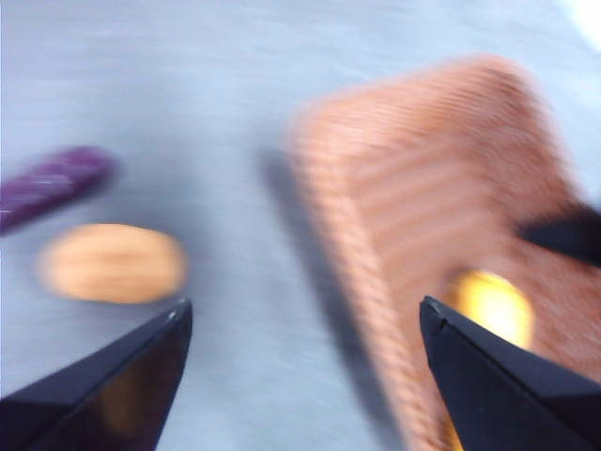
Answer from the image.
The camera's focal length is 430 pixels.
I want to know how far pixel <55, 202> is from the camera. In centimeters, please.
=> 35.3 centimeters, roughly.
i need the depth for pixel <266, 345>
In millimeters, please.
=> Roughly 372 millimeters from the viewpoint.
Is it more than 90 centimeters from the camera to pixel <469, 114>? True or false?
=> false
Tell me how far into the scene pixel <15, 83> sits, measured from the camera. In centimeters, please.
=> Estimated at 41.3 centimeters.
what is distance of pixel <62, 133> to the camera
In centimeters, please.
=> Roughly 40.5 centimeters from the viewpoint.
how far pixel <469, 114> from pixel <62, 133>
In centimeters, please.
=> Just about 37.7 centimeters.
